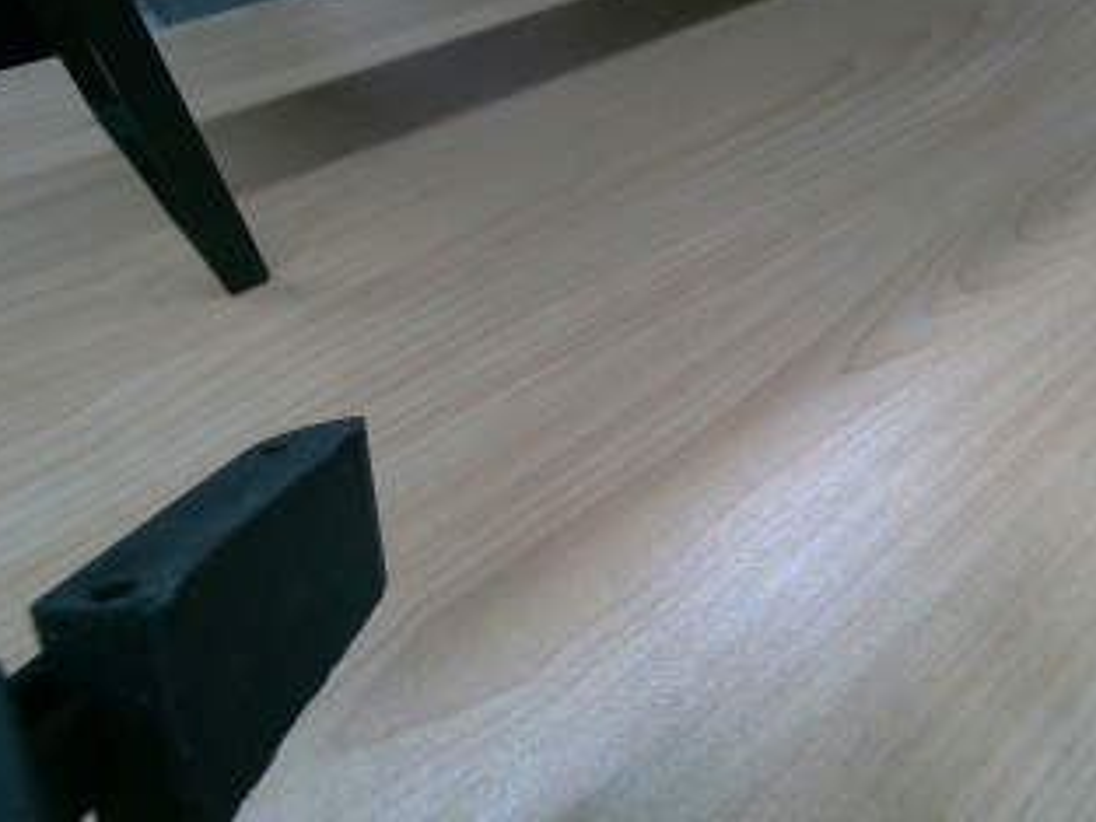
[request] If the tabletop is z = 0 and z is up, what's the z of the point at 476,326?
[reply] 0 inches
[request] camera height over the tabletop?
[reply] 4 inches
